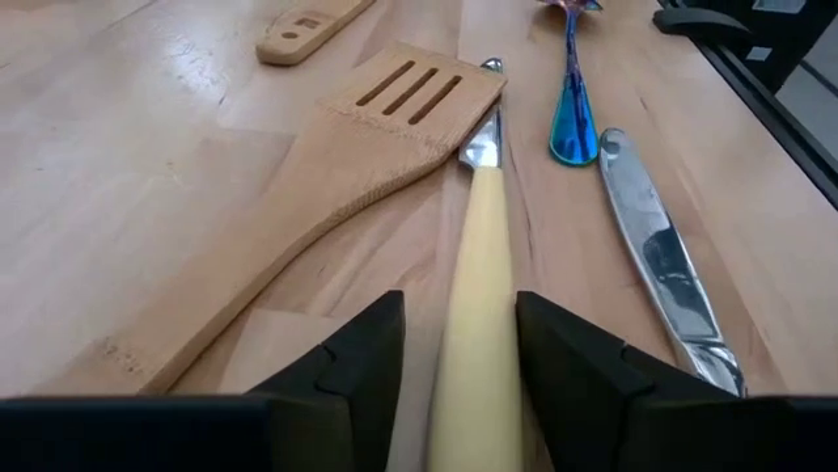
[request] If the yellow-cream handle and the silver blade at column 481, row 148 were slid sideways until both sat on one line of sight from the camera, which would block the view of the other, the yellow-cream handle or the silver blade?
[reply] The yellow-cream handle
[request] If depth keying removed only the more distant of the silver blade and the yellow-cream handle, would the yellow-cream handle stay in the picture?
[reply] Yes
